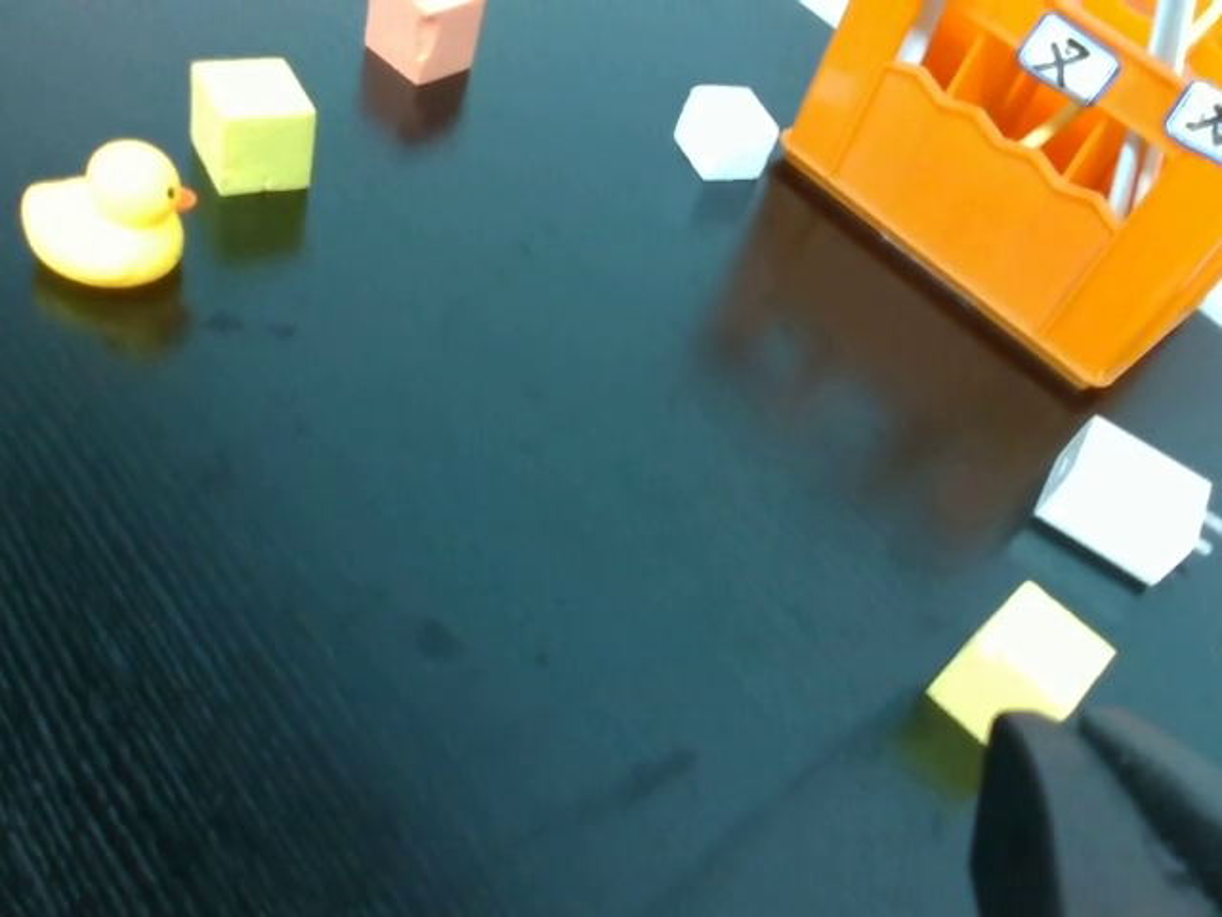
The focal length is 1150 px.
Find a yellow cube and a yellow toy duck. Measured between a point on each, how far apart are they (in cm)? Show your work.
Yellow cube: at (1033, 658), depth ≈ 35.5 cm
Yellow toy duck: at (104, 228), depth ≈ 37.5 cm
Difference across the image ≈ 32.1 cm
Depth difference = 37.5 - 35.5 = 2.0 cm
Total distance = √(difference across the image² + depth difference²) = √(32.1² + 2.0²) = 32.2 cm
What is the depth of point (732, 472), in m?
0.416
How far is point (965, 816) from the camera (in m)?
0.354
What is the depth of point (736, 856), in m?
0.323
